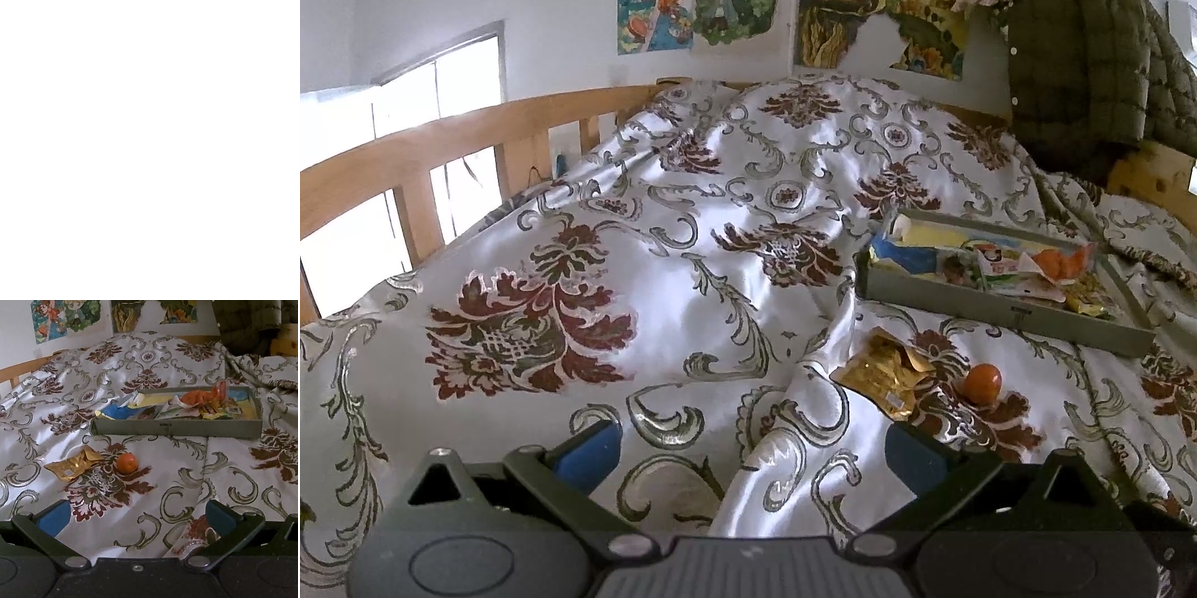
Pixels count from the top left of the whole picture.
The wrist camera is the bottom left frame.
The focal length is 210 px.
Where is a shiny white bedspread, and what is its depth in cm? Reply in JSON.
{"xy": [107, 393], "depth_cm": 69.7}
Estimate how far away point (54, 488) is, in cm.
28.9
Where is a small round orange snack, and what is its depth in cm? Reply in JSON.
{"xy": [126, 462], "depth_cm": 33.5}
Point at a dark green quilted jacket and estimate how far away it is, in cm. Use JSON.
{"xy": [256, 300], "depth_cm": 57.1}
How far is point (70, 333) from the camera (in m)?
1.177
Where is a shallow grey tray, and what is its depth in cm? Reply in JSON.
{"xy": [175, 427], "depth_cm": 39.6}
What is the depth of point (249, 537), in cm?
6.5
